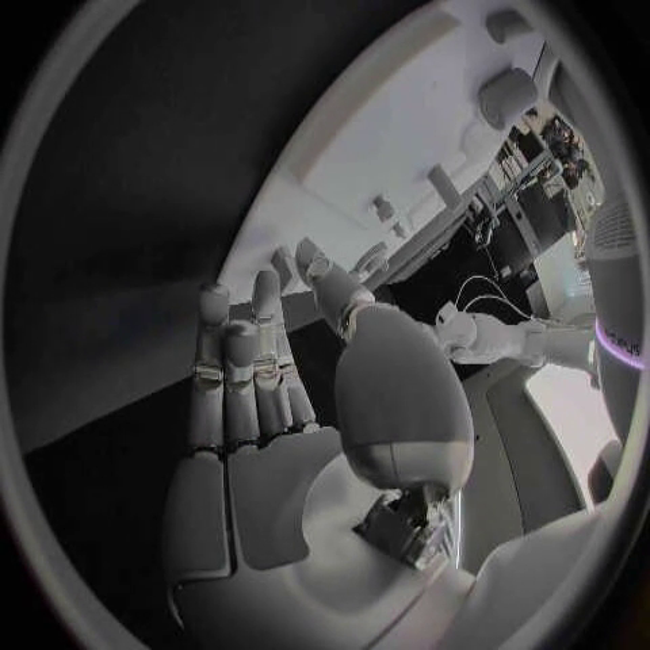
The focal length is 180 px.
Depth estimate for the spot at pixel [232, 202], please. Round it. around 4 in
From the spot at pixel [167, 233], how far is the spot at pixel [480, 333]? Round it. around 27 in
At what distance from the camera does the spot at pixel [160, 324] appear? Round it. around 5 in
